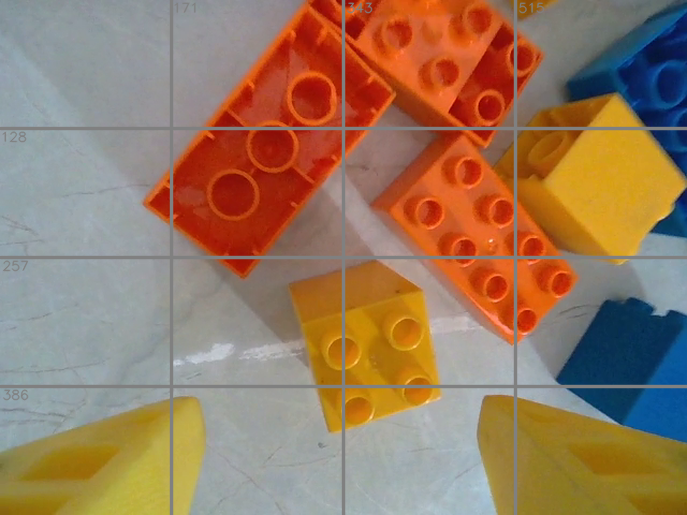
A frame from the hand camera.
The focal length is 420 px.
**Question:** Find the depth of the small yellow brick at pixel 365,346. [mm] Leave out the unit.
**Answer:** 104

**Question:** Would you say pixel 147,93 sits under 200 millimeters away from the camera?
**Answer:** Yes

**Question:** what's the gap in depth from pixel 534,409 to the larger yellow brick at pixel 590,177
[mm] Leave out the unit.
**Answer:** 36

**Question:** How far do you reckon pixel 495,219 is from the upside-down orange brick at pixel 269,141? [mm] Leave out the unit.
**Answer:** 69

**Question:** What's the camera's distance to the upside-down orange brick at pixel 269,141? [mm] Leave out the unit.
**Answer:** 109

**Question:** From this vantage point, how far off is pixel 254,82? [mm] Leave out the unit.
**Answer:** 106

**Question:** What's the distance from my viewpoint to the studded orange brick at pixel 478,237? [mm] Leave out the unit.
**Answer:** 127

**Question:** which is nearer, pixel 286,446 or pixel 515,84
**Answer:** pixel 515,84

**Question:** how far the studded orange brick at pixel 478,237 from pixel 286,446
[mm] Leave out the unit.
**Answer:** 97

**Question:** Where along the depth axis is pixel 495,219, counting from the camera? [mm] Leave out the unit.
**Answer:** 125

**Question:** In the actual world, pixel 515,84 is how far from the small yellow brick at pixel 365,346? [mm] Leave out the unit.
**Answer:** 86

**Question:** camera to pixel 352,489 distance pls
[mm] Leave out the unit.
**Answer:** 157

